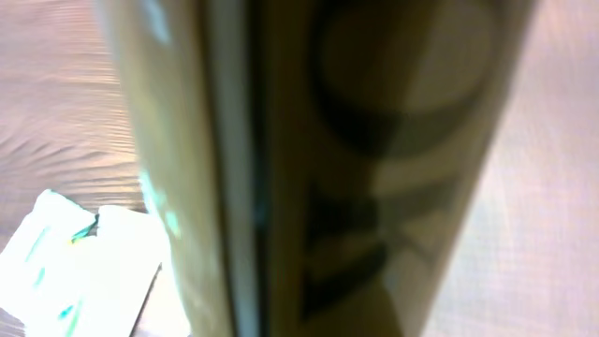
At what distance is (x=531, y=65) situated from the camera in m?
0.316

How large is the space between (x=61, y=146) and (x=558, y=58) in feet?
1.948

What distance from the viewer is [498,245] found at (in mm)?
292

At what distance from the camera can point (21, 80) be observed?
16.74 inches

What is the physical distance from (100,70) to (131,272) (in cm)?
26.9

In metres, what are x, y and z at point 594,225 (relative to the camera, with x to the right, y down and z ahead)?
(0.279, 0.054, 0.282)

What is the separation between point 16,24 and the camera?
0.444m

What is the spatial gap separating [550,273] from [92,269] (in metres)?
0.482

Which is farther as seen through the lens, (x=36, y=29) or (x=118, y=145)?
(x=36, y=29)

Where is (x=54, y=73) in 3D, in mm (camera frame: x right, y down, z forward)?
(-337, -130, 418)

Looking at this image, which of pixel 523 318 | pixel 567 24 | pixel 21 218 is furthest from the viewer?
pixel 21 218

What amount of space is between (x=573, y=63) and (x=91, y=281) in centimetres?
57.6

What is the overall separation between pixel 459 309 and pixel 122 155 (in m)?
0.413

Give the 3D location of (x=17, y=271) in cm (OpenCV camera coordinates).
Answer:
(-32.6, 12.1, 35.1)

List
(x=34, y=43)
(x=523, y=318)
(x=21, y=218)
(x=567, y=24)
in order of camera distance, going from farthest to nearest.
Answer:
(x=34, y=43) > (x=21, y=218) > (x=567, y=24) > (x=523, y=318)

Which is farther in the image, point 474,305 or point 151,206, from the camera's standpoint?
point 151,206

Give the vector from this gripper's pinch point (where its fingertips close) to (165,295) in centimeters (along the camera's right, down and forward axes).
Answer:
(-14.7, 10.9, 24.3)

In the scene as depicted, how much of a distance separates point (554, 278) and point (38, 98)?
2.106 ft

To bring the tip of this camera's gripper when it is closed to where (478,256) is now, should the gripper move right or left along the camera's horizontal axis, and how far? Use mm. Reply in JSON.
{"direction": "right", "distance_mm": 178}

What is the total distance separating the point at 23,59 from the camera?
43.1 cm

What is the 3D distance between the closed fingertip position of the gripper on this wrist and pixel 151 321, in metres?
0.321

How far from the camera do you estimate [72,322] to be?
0.330 meters

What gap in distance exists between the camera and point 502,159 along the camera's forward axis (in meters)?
0.305

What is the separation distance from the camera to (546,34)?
32.0cm

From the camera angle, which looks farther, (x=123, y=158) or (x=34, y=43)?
(x=34, y=43)

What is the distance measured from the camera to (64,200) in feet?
1.244

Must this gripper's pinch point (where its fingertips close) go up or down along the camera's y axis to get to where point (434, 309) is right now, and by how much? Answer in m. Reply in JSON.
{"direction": "down", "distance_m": 0.104}
